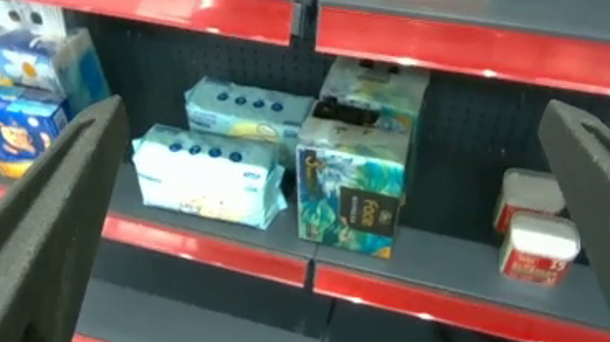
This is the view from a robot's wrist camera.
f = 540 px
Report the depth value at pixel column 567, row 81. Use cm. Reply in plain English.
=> Pixel column 567, row 81 is at a depth of 44.2 centimetres.
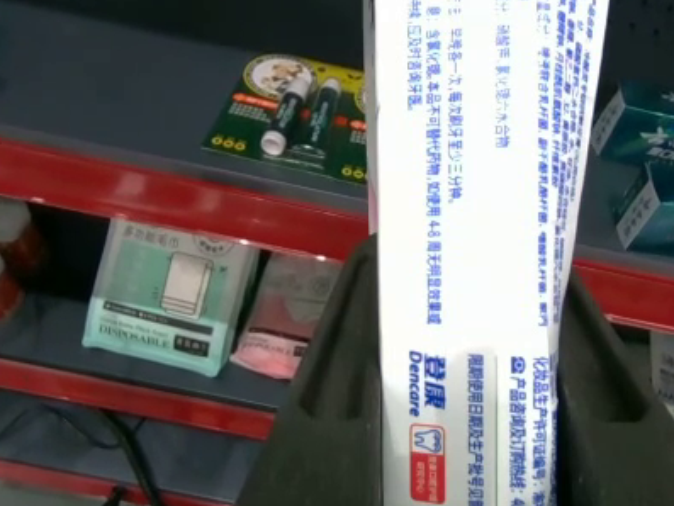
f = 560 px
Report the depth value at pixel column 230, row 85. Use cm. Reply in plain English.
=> Pixel column 230, row 85 is at a depth of 43.8 centimetres.
